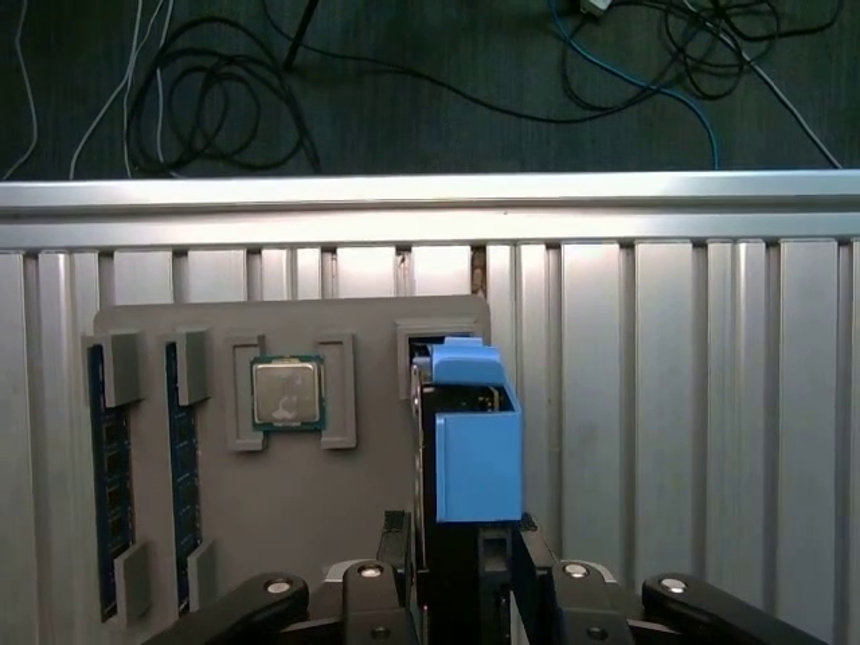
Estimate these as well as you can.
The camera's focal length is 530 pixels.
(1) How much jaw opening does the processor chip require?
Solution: Approximately 34 millimeters
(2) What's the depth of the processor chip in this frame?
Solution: Approximately 264 millimeters
